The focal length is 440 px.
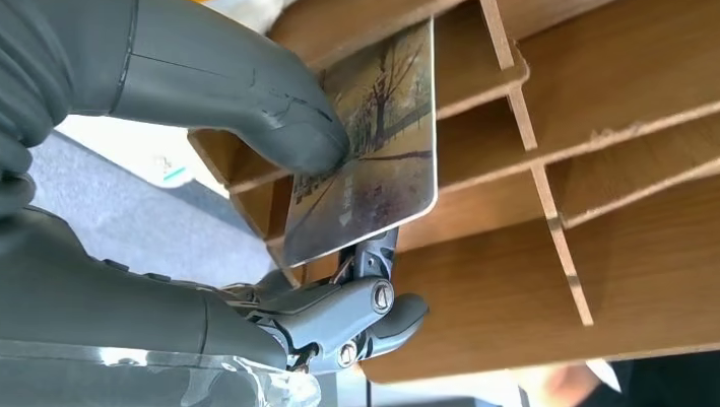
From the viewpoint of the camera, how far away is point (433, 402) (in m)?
4.957

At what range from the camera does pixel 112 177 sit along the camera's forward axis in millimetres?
1470

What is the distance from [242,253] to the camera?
6.473 ft

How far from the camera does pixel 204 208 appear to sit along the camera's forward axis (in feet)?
5.433

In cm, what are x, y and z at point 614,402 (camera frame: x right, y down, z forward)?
(35.8, 28.0, 63.3)

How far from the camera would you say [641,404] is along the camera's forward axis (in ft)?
2.120

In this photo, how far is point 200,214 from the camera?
1.691 meters

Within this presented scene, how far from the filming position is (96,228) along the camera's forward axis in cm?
174.0

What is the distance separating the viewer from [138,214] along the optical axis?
167.0cm

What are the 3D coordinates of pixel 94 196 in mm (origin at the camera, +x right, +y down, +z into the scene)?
(-983, -27, 1555)

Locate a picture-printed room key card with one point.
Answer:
(377, 156)
